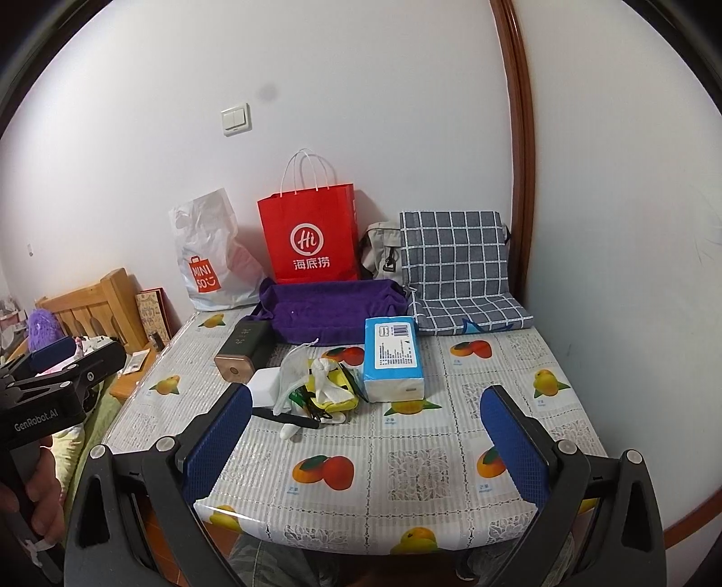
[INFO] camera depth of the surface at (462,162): 66.9 centimetres.
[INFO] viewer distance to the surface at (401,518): 25.8 centimetres.
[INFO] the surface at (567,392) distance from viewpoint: 37.4 centimetres.
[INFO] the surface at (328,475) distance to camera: 31.8 centimetres.
